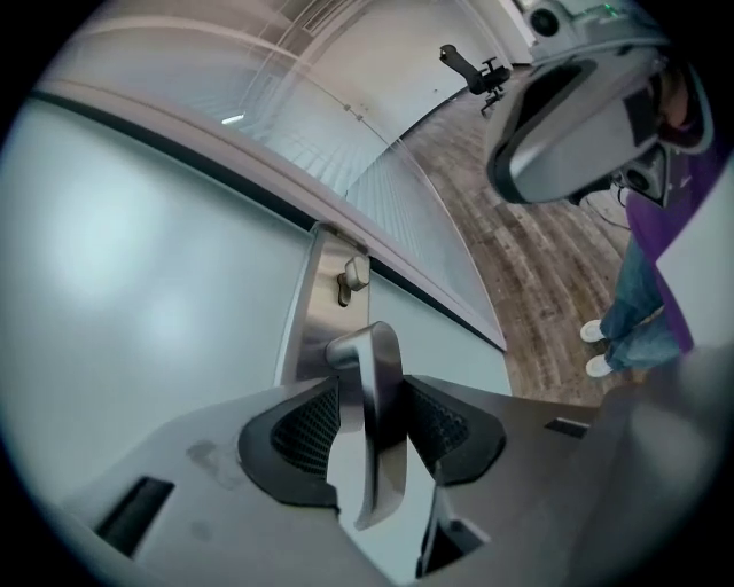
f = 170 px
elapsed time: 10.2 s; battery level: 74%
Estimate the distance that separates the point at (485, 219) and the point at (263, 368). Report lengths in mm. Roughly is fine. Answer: 1395 millimetres
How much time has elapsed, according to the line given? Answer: 10.2 s
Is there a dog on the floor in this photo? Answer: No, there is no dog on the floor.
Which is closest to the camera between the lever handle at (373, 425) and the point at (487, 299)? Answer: the lever handle at (373, 425)
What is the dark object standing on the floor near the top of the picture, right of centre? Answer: A black office chair
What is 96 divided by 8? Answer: 12
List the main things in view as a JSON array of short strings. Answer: ["door handle", "door lock", "frosted door", "gripper jaws", "glass panel", "chair", "wood-look floor", "person in jeans", "white shoes"]
